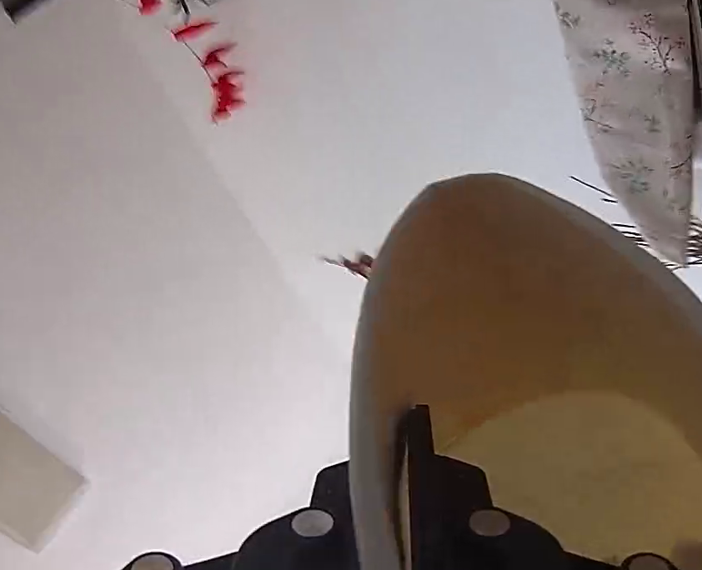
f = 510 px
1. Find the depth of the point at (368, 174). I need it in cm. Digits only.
120.8
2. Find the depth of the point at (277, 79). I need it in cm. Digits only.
114.9
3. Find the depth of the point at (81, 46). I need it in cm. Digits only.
97.4
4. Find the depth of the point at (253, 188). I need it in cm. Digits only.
143.0
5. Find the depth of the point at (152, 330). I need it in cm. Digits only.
126.8
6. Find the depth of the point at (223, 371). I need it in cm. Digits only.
145.2
